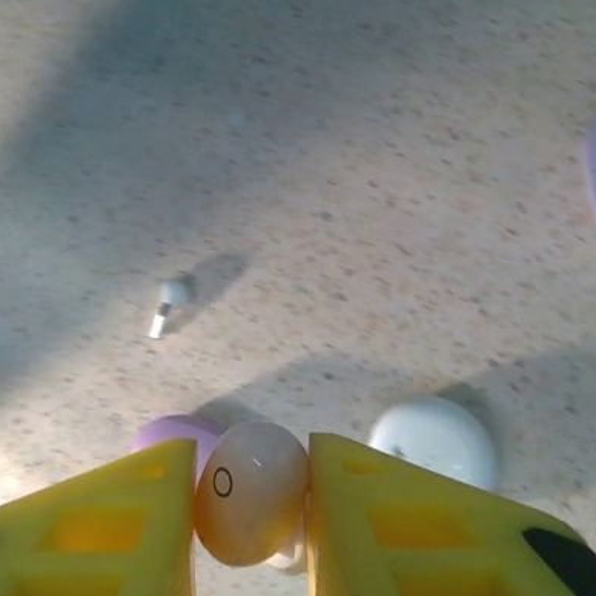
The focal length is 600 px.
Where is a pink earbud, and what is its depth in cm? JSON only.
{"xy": [245, 481], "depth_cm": 8.2}
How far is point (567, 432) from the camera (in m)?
0.23
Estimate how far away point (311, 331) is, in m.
0.28
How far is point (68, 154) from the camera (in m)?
0.36
